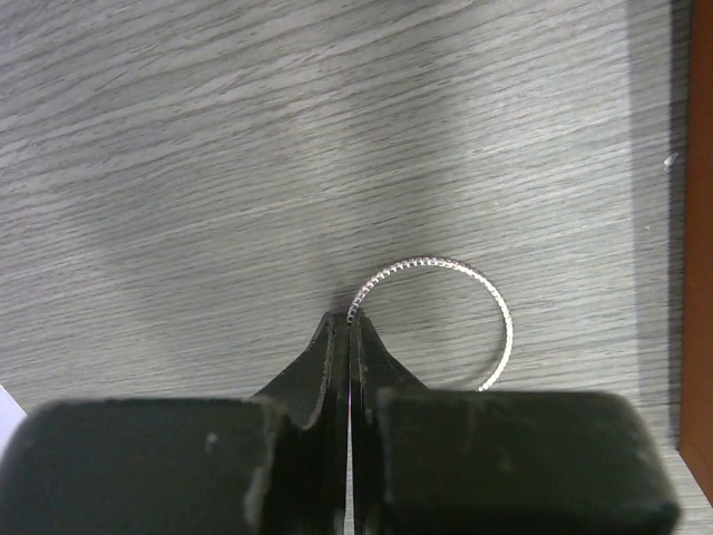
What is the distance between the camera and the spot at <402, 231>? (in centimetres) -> 13.2 centimetres from the camera.
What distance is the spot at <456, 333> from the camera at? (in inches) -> That's 5.8 inches.
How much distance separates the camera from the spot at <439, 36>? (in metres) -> Estimated at 0.106 metres.
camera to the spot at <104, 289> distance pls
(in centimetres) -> Somewhere near 16.1 centimetres.
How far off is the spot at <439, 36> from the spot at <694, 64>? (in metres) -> About 0.058 metres, straight-line.
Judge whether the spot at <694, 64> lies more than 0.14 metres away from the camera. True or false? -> false
